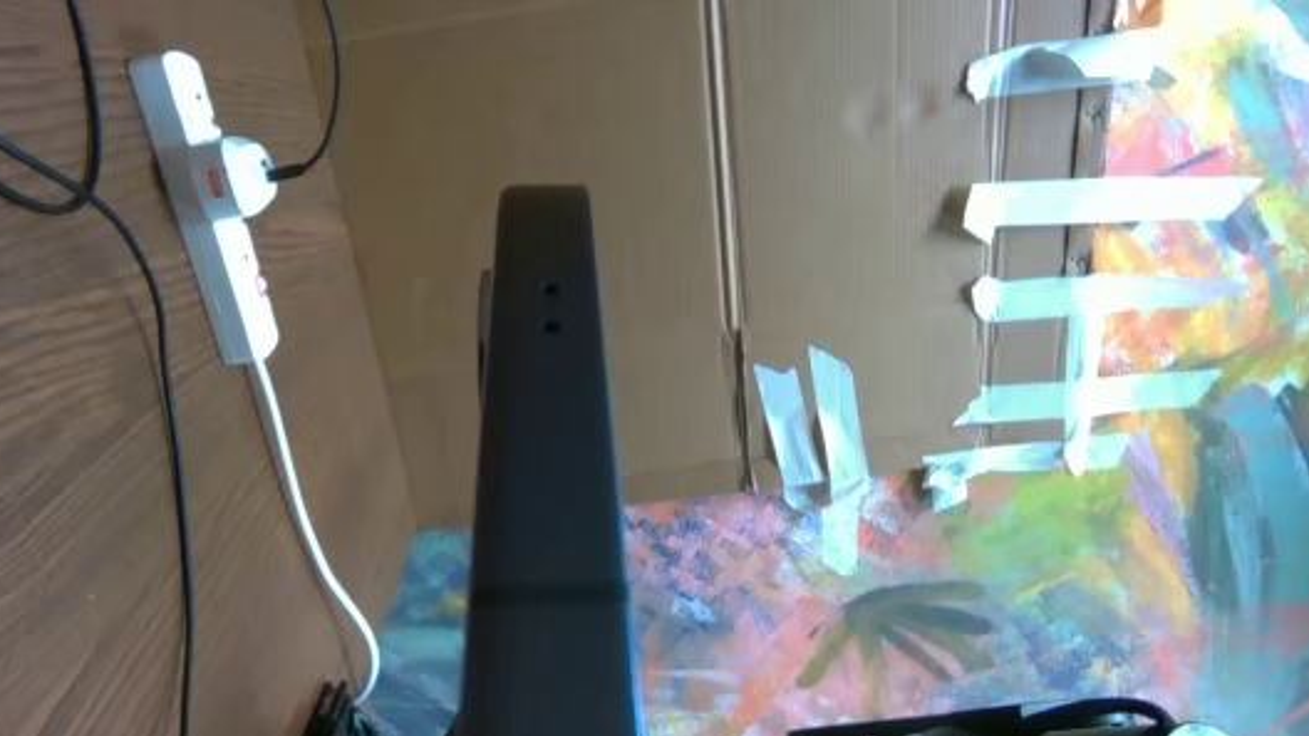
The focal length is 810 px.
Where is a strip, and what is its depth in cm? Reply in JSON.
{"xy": [1114, 199], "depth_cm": 92.8}
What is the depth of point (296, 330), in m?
0.722
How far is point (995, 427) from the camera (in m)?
1.042
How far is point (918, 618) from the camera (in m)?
1.163
